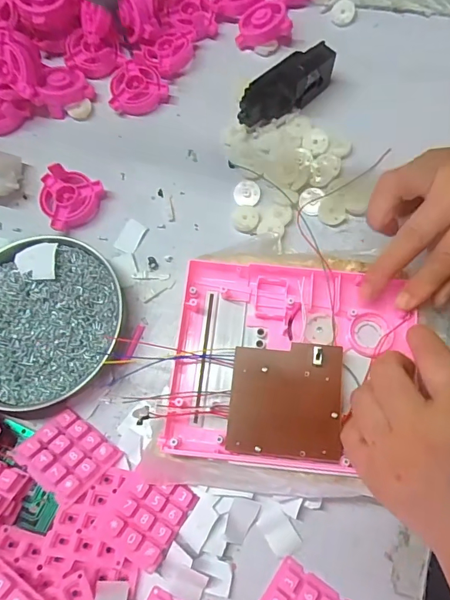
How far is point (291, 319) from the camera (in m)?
0.287
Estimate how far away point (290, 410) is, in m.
0.284
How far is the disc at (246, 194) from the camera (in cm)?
37.5
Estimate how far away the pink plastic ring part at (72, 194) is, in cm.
37.9
